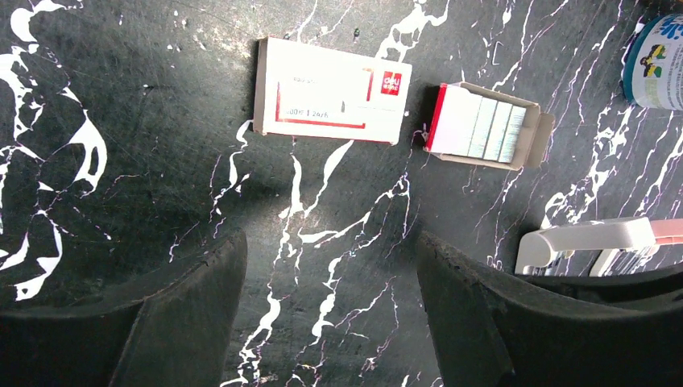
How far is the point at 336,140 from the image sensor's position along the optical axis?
17.4 centimetres

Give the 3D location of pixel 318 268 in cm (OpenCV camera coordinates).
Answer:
(-0.9, 4.0, 19.4)

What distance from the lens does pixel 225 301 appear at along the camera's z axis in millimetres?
121

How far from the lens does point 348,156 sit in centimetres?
18.0

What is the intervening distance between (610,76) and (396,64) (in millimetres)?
195

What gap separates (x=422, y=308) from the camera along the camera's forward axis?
0.241m

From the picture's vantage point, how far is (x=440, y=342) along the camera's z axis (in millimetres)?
116

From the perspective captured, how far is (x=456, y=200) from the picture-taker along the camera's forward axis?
0.729 feet

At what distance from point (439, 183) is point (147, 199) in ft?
0.516

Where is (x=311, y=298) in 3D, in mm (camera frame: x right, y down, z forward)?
(-14, 58, 199)

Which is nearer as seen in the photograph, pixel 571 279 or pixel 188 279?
pixel 188 279

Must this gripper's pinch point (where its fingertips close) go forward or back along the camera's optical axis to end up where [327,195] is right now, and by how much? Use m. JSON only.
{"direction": "forward", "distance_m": 0.033}

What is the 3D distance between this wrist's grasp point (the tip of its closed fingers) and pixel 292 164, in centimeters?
4.3

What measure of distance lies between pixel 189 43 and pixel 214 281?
9.2 cm

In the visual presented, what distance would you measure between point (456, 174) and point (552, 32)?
10.5 centimetres

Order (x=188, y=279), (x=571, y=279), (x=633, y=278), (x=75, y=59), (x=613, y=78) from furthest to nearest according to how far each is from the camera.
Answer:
(x=613, y=78) → (x=571, y=279) → (x=633, y=278) → (x=75, y=59) → (x=188, y=279)

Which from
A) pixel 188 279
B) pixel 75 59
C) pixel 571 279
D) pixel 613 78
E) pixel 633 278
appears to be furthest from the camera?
pixel 613 78

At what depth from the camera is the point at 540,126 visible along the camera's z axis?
0.213m

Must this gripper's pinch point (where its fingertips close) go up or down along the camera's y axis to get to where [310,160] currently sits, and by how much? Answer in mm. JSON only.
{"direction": "up", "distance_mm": 35}

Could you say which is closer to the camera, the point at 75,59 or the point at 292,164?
the point at 75,59

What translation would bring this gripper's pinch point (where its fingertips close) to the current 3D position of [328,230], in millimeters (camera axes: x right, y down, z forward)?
(-1, 0, 40)

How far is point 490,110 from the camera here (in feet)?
0.661

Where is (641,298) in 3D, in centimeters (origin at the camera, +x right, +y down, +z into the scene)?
(13.2, 4.4, 14.8)

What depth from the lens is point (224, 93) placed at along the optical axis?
146 mm

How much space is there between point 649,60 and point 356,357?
0.285 m

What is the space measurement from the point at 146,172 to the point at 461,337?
132 mm

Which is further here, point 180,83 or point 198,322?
point 180,83
